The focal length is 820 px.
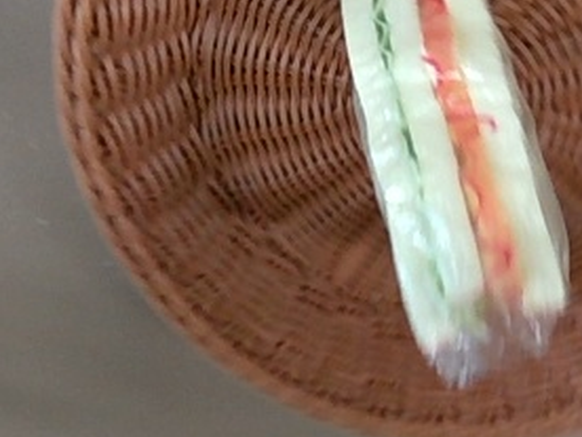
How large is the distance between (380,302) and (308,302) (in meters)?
0.033

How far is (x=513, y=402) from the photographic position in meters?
0.351

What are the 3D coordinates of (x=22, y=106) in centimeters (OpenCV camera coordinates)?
(-11.7, -5.0, 39.0)

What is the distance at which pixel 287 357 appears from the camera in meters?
0.364

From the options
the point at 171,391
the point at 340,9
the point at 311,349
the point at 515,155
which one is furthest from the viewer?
the point at 171,391

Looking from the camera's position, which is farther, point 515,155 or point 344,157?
point 344,157

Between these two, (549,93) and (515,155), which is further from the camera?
(549,93)

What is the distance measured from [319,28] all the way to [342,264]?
10.7 centimetres

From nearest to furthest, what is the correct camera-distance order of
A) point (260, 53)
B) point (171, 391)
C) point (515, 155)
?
point (515, 155)
point (260, 53)
point (171, 391)

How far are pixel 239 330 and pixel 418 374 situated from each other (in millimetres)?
82

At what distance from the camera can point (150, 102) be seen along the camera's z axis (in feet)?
1.141

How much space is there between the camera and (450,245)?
0.246 m

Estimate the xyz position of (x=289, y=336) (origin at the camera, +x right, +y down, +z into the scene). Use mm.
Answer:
(1, 52, 369)

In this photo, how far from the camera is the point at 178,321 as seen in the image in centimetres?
35.8

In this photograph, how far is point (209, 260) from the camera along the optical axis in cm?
36.5

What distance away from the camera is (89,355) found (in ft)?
1.455

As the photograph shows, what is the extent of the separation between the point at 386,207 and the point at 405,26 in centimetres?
6.2

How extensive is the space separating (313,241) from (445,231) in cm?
13.2

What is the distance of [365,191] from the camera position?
355 mm

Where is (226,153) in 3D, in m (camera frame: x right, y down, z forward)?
(-0.027, -0.029, 0.370)

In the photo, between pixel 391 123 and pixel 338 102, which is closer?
pixel 391 123

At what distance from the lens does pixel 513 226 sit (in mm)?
243

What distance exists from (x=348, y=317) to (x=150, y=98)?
0.423ft
